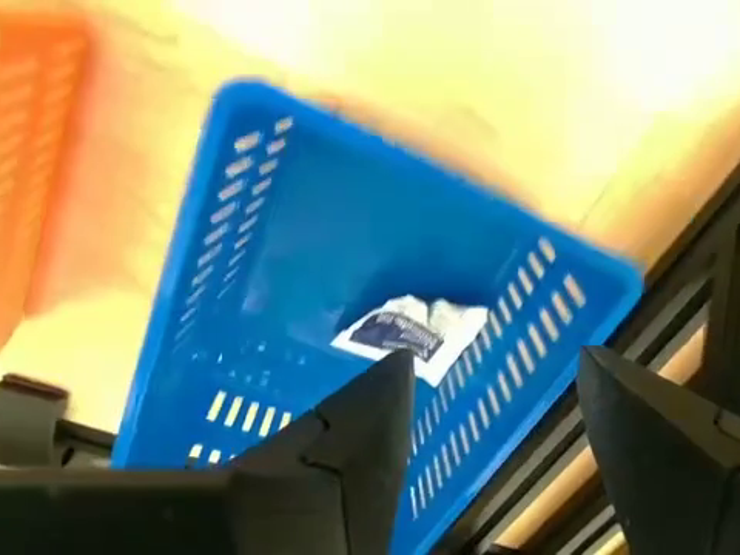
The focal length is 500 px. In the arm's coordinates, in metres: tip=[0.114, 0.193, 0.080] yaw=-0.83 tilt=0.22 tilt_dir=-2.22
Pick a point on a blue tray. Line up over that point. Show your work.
Blue tray: pixel (329, 225)
Where the gripper would land: (466, 207)
Error right in the image ≈ -0.049 m
Error up in the image ≈ -0.006 m
Image right, in the arm's axes = (cos(yaw), sin(yaw)) = (cos(-0.83), sin(-0.83)) = (0.675, -0.738)
Image up, in the arm's axes = (-sin(yaw), cos(yaw)) = (0.738, 0.675)
Move = error right × image right + error up × image up = -0.049 × (0.675, -0.738) + (-0.006) × (0.738, 0.675) = (-0.038, 0.032) m
New position = tip + move = (0.114, 0.193) + (-0.038, 0.032) = (0.076, 0.225) m
Distance to move = √((-0.038)² + 0.032²) = 0.050 m
Lined up already (within 0.02 m)? 0.050 ≥ 0.02, so no
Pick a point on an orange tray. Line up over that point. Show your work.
Orange tray: pixel (17, 48)
Where the gripper would land: (466, 207)
Error right in the image ≈ -0.102 m
Error up in the image ≈ 0.059 m
Image right, in the arm's axes = (cos(yaw), sin(yaw)) = (cos(-0.83), sin(-0.83)) = (0.675, -0.738)
Image up, in the arm's axes = (-sin(yaw), cos(yaw)) = (0.738, 0.675)
Move = error right × image right + error up × image up = -0.102 × (0.675, -0.738) + 0.059 × (0.738, 0.675) = (-0.025, 0.115) m
New position = tip + move = (0.114, 0.193) + (-0.025, 0.115) = (0.089, 0.308) m
Distance to move = √((-0.025)² + 0.115²) = 0.118 m
Lined up already (within 0.02 m)? 0.118 ≥ 0.02, so no
